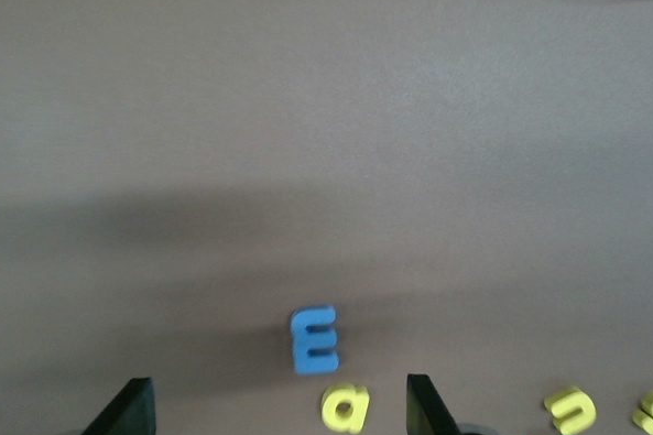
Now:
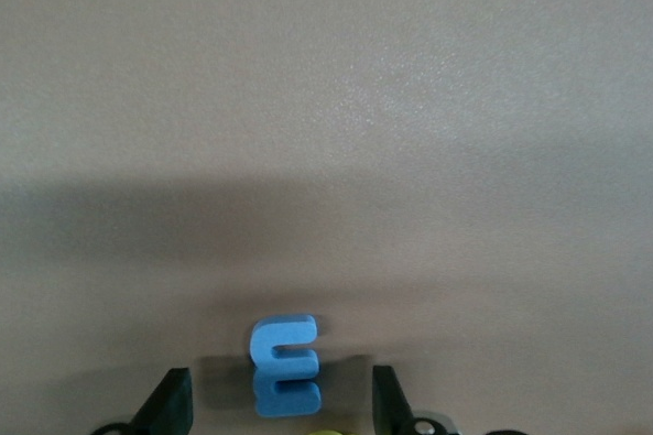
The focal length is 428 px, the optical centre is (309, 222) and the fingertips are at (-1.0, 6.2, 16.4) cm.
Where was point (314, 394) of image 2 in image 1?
[334, 357]
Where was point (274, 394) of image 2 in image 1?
[307, 358]
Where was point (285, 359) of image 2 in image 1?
[314, 335]
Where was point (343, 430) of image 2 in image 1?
[354, 382]
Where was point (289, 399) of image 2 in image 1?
[317, 361]
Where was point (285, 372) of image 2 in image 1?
[314, 344]
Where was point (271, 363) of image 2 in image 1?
[304, 337]
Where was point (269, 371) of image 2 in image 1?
[302, 342]
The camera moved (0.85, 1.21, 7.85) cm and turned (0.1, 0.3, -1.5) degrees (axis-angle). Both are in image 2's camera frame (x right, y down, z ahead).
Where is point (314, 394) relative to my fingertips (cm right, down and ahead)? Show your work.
Same point in image 1: (334, 357)
Lens distortion: small
With the camera's turn undone = (334, 357) rotated by (-0.1, -0.3, 1.5) degrees = (328, 358)
Parallax in y = 358 - 394 = -36 px
Pixels from centre = 358 - 222 = 136 px
Depth = (focal length · move down - pixels from centre · move ahead) / parallax = (428 · 1.21 - 136 · 7.85) / (-36) = (517.88 - 1067.6) / (-36) = -549.72 / (-36) = 15.3 cm
Right of the camera = (x - centre x) · depth / focal length = (314 - 309) · 15.3 / 428 = 0.2 cm
Down from the camera = (y - centre y) · depth / focal length = (394 - 222) · 15.3 / 428 = 6.1 cm
Offset = (right, down, depth) - fingertips = (0.2, 6.1, 15.3) - (-1.0, 6.2, 16.4) = (1.2, -0.1, -1.1) cm
Between the fingers? yes
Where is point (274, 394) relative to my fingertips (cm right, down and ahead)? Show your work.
Same point in image 1: (307, 358)
Lens distortion: small
With the camera's turn undone = (307, 358) rotated by (-0.1, -0.3, 1.5) degrees = (301, 359)
Parallax in y = 359 - 394 = -35 px
Pixels from centre = 359 - 222 = 137 px
Depth = (focal length · move down - pixels from centre · move ahead) / parallax = (428 · 1.21 - 137 · 7.85) / (-35) = (517.88 - 1075.45) / (-35) = -557.57 / (-35) = 15.9 cm
Right of the camera = (x - centre x) · depth / focal length = (274 - 309) · 15.9 / 428 = -1.3 cm
Down from the camera = (y - centre y) · depth / focal length = (394 - 222) · 15.9 / 428 = 6.4 cm
Offset = (right, down, depth) - fingertips = (-1.3, 6.4, 15.9) - (-1.0, 6.2, 16.4) = (-0.3, 0.2, -0.5) cm
Between the fingers? yes
